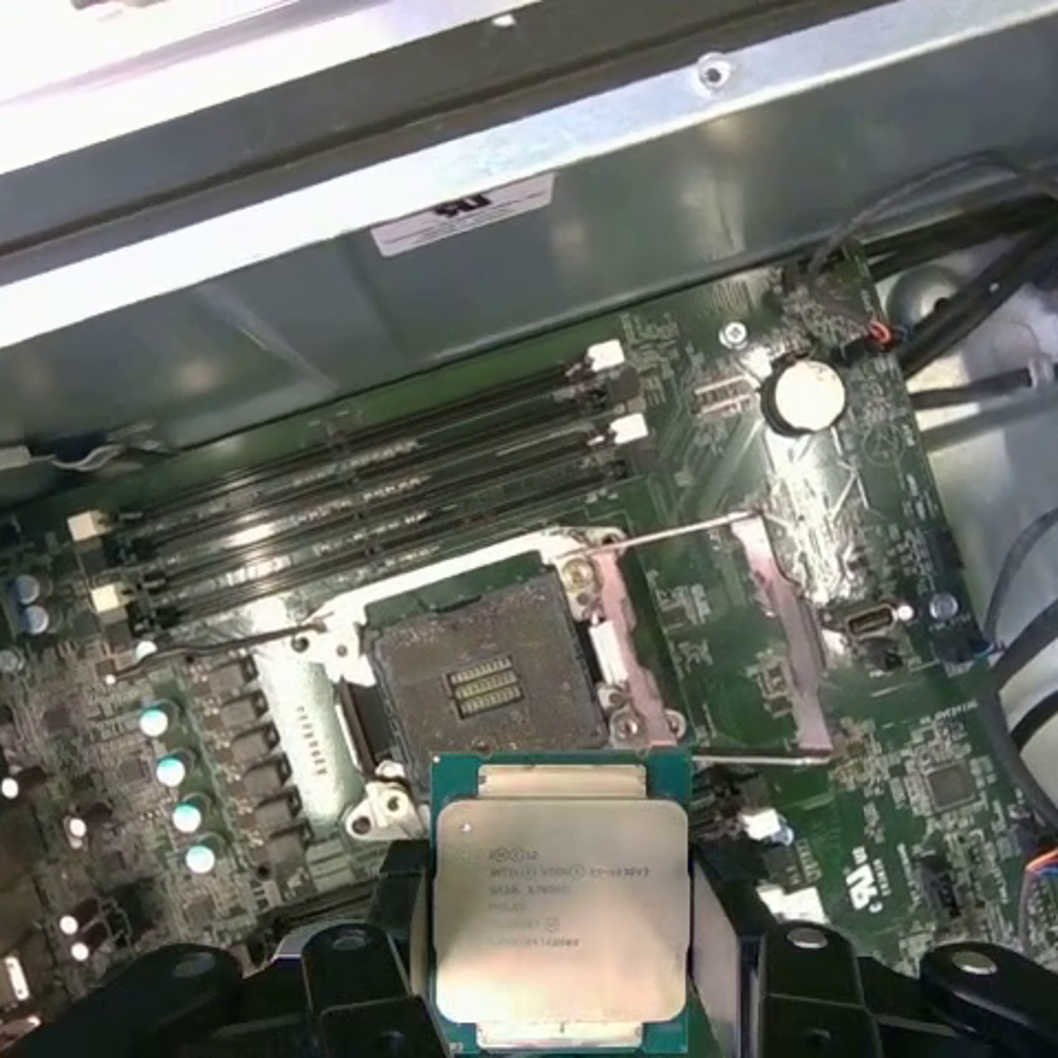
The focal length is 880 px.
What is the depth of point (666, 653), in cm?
25.6
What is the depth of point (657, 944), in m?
0.146
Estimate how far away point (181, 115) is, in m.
0.099
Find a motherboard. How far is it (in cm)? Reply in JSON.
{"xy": [646, 527], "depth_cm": 25.4}
